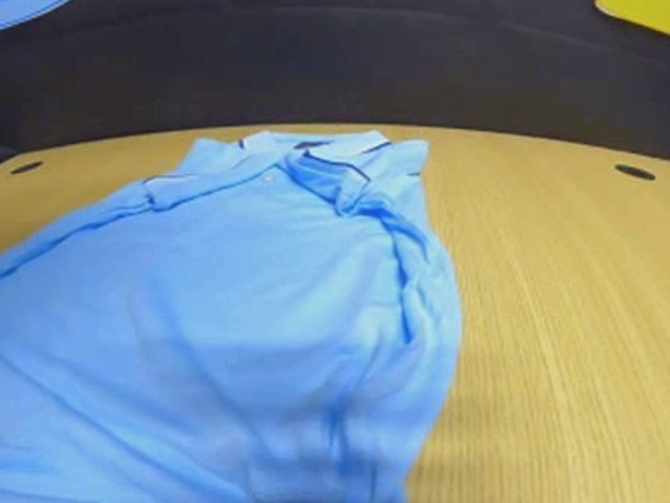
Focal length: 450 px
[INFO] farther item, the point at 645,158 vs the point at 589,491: point at 645,158
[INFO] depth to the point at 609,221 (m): 0.380
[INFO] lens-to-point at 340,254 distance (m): 0.318
